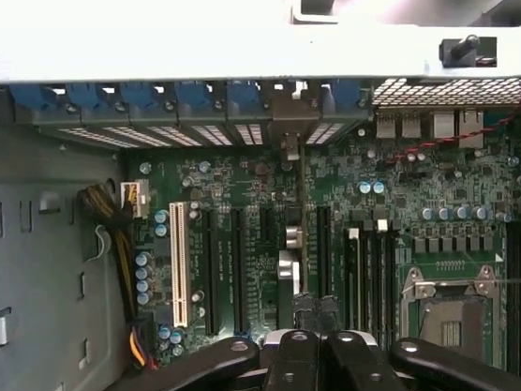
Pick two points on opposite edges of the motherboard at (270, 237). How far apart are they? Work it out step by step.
Actual size ≈ 27.5 cm
Edges: (134, 236), (506, 239)
Apparent size = √((506 - 134)² + (239 - 236)²) = 372 px
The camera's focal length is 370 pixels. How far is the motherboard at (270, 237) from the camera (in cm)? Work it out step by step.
Depth = focal length · actual size / apparent size = 370 · 27.5 / 372 = 27.4 cm
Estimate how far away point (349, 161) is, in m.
0.270
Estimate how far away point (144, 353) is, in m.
0.227
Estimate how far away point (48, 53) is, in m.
0.112
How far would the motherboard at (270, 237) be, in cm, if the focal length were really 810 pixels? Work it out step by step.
Depth = focal length · actual size / apparent size = 810 · 27.5 / 372 = 59.9 cm
